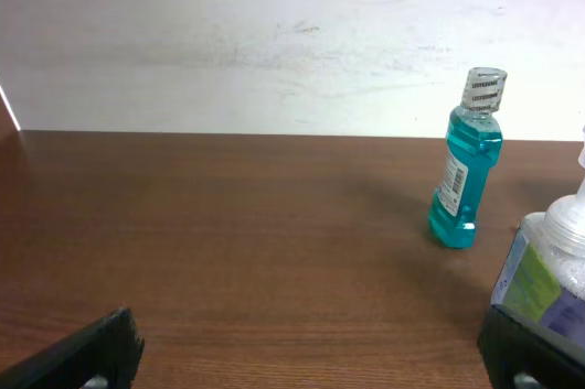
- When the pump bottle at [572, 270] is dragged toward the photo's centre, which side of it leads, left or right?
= left
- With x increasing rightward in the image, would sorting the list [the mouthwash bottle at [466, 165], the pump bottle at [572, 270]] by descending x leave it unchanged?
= no
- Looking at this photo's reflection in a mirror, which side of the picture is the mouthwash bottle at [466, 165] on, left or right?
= left
